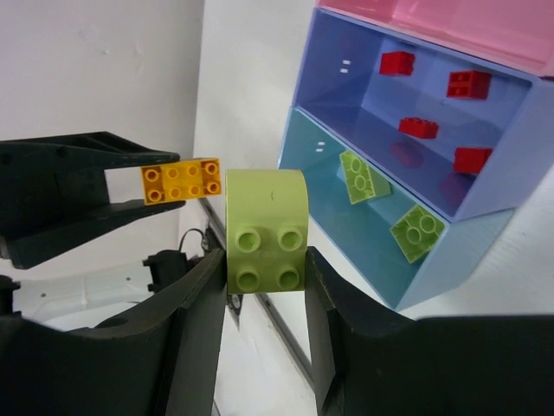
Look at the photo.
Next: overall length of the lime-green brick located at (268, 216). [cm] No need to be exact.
5 centimeters
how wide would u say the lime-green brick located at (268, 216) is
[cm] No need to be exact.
3 centimeters
